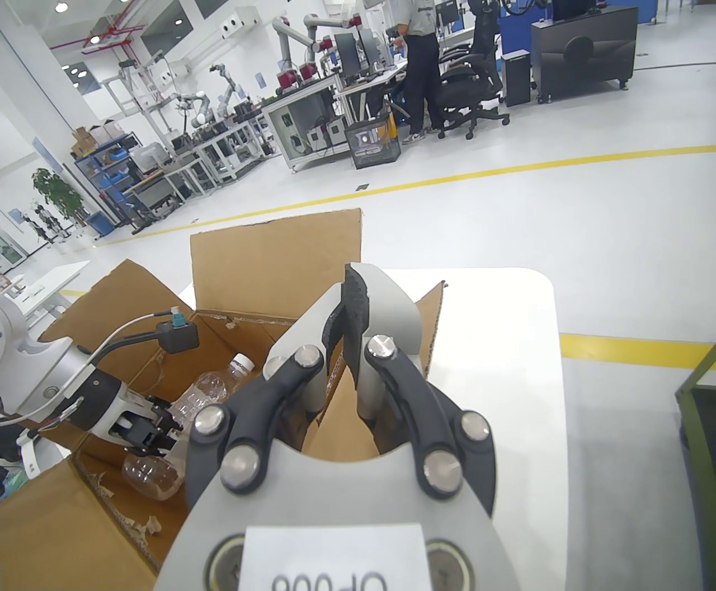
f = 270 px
Depth estimate for point (367, 244), please.
Options: 367 centimetres | 177 centimetres
-> 177 centimetres
Camera-to-point (225, 316) range?
Options: 8 centimetres | 38 centimetres | 18 centimetres
-> 38 centimetres
From the camera, how far is point (593, 384)?
Options: 33 centimetres | 77 centimetres | 22 centimetres | 50 centimetres
-> 77 centimetres
How far is it from point (593, 384) over to point (225, 316)?
Options: 63 centimetres | 104 centimetres | 172 centimetres
-> 104 centimetres
More than 200 centimetres between the camera and point (303, 172)?
Options: Yes | No
-> Yes
How much distance separates the camera from point (205, 125)?
Options: 429 centimetres | 228 centimetres | 121 centimetres
-> 429 centimetres
